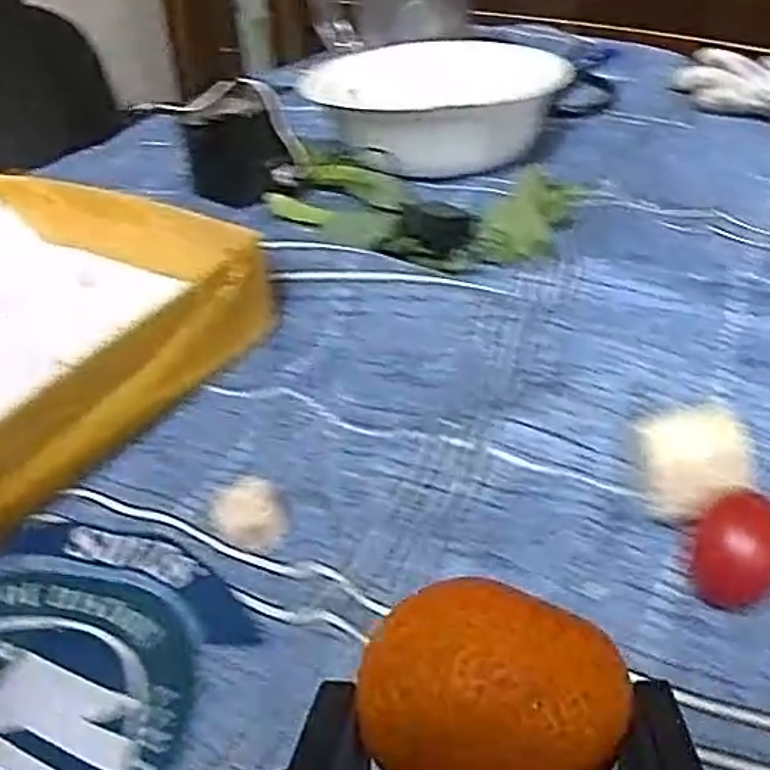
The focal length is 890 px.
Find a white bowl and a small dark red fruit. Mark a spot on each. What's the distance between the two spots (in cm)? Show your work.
White bowl: at (446, 132), depth ≈ 43.4 cm
Small dark red fruit: at (741, 533), depth ≈ 23.0 cm
Difference across the image ≈ 21.6 cm
Depth difference = 43.4 - 23.0 = 20.4 cm
Distance = sqrt(difference across the image^2 + depth difference^2) = sqrt(21.6^2 + 20.4^2) = 29.7 cm
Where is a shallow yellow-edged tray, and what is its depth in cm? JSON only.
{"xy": [63, 411], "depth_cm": 27.0}
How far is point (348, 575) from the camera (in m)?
0.251
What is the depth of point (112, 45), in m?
1.390
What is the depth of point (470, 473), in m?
0.282
